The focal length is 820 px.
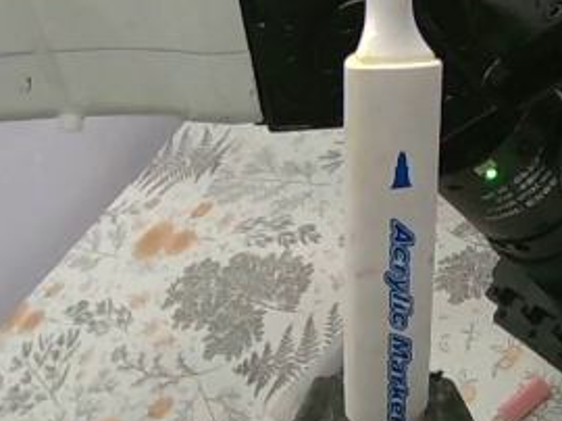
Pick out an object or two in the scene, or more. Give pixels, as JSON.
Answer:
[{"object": "white acrylic marker pen", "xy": [390, 199]}]

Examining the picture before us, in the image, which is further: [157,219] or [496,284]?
[157,219]

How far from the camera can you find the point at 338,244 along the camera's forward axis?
62.2 centimetres

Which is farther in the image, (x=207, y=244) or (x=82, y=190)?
(x=82, y=190)

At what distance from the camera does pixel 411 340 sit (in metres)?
0.113

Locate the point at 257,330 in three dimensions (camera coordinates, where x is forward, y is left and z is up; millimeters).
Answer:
(606, 17, -89)

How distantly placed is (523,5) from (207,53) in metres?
0.099

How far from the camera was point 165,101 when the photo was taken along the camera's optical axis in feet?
0.862

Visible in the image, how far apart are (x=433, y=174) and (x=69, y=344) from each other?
0.671 metres

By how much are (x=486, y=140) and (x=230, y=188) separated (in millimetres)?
519

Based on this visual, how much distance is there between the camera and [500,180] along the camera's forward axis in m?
0.274

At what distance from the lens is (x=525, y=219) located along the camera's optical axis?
287mm

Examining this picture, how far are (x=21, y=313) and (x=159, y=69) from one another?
62.6 centimetres

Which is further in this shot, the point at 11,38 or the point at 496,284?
the point at 496,284

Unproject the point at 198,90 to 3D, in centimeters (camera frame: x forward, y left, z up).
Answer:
(25.7, 2.4, 3.5)

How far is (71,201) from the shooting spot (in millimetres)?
898

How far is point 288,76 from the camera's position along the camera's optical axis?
0.247 m

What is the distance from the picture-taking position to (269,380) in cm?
56.0
